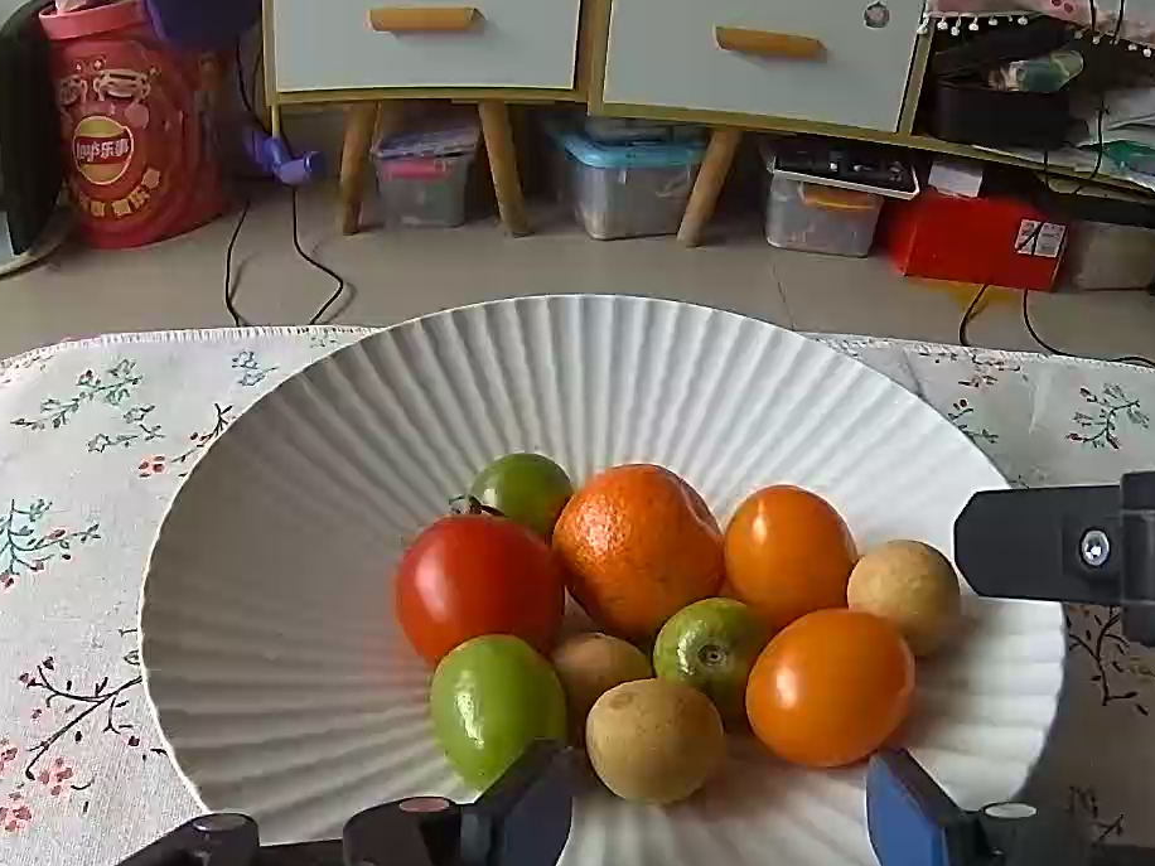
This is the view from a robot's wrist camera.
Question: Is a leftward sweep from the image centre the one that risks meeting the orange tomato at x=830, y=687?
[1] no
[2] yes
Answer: 1

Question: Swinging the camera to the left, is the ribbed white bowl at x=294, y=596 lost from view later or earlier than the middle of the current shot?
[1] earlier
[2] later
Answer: 2

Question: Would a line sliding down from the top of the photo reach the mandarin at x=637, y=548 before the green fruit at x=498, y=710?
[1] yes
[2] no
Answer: 1

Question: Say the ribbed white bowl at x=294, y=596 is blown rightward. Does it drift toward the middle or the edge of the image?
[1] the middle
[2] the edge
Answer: 1

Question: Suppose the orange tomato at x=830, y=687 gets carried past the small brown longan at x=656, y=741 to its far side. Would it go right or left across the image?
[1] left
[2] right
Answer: 1

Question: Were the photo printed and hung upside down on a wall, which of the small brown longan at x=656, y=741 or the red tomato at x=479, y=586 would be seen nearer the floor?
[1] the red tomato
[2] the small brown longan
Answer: 1

